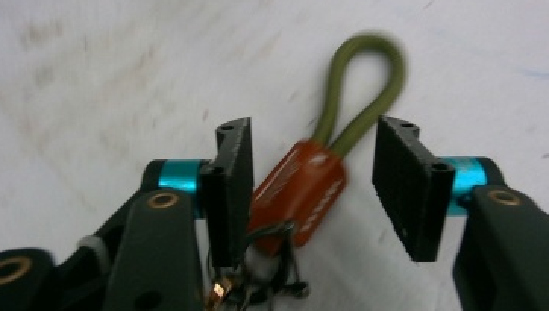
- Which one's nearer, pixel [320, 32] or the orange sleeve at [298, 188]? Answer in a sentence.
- Of the orange sleeve at [298, 188] and pixel [320, 32], the one nearer the lens is the orange sleeve at [298, 188].
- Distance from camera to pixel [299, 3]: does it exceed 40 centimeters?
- no
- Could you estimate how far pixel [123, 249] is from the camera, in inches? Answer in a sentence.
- Seen from the camera, pixel [123, 249] lies at a depth of 2.4 inches.
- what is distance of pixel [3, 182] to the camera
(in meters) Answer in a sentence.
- The distance between the lens and pixel [3, 182] is 0.136 meters.
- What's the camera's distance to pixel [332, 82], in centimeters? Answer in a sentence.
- Measured from the camera, pixel [332, 82] is 13.9 centimeters away.
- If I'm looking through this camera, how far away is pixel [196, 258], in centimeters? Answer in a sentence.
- From where the picture was taken, pixel [196, 258] is about 6.2 centimeters away.
